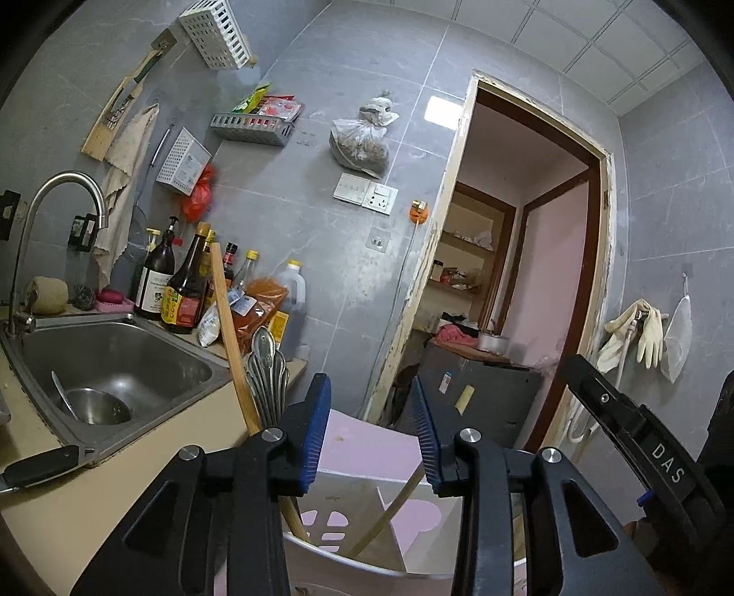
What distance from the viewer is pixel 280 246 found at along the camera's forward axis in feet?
2.484

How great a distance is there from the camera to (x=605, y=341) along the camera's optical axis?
0.782 meters

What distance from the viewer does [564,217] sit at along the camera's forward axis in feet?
4.436

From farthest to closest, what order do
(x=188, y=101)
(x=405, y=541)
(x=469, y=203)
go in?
(x=469, y=203)
(x=188, y=101)
(x=405, y=541)

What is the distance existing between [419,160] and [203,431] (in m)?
0.855

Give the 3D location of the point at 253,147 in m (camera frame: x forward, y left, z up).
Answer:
(0.746, 0.373, 0.524)

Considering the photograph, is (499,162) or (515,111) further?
(499,162)

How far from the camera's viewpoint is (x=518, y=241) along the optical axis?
1.912 m

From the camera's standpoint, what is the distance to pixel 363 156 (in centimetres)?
68.5

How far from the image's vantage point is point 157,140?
0.466m

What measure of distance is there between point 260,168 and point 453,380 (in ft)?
3.676

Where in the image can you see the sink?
(115,362)

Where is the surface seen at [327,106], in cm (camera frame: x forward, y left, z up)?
(75.0, 13.5, 67.2)

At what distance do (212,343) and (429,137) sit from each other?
0.867m

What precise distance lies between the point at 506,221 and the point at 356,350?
1889mm

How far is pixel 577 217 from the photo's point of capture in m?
1.212

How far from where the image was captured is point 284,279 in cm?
69.2

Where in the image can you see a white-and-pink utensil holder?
(358, 518)
